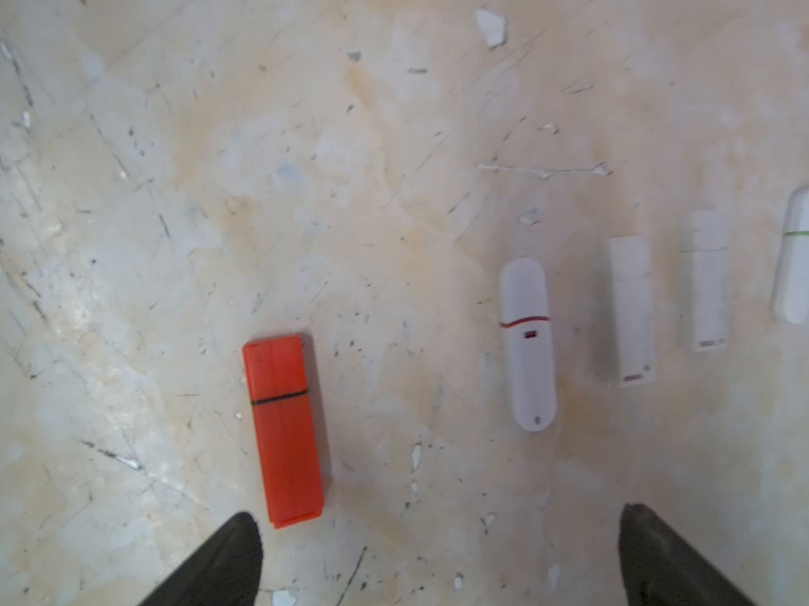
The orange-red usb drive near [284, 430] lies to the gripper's left.
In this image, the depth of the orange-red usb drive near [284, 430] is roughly 130 mm.
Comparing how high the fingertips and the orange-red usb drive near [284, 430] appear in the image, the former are lower.
